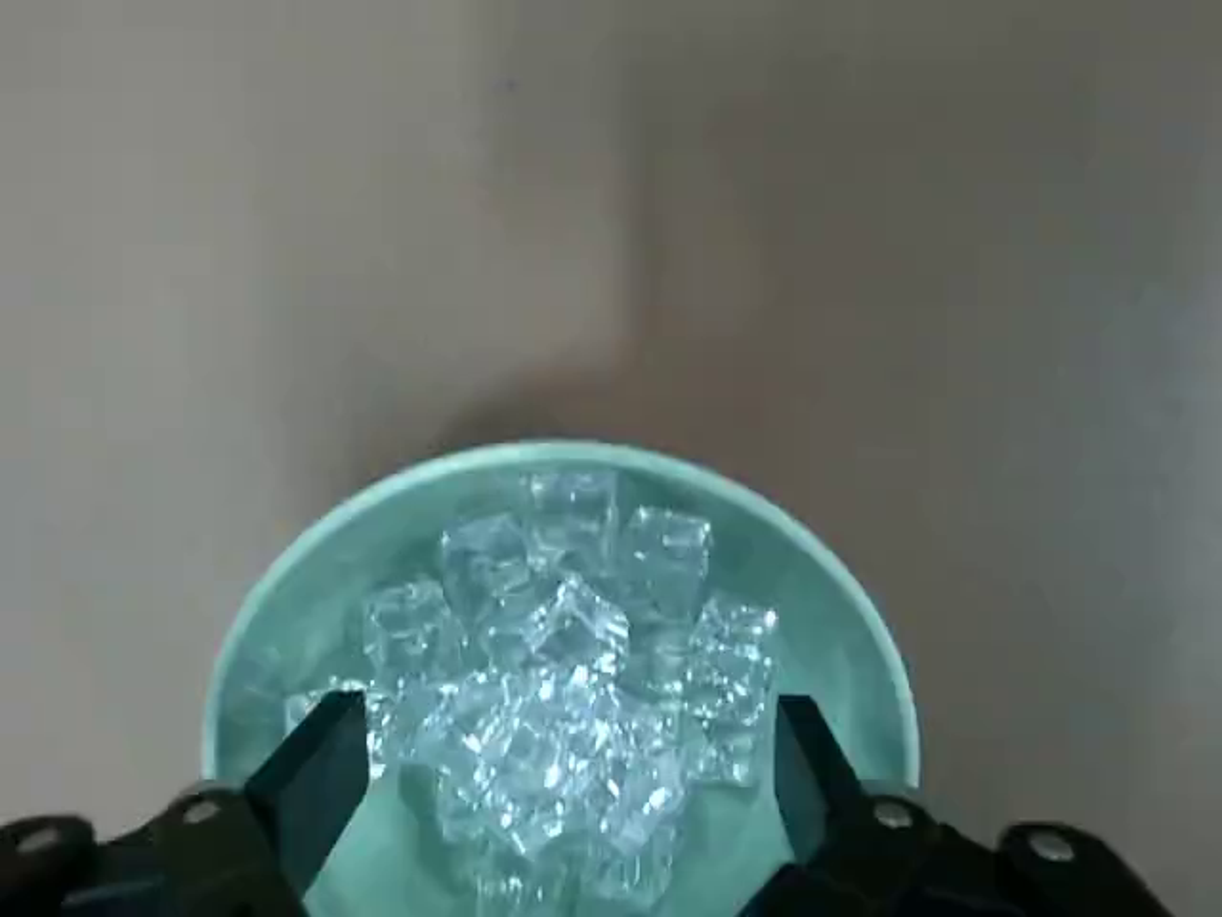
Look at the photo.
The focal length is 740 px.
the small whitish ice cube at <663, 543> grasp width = 2.0 cm
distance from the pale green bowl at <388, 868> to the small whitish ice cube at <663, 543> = 10.0 cm
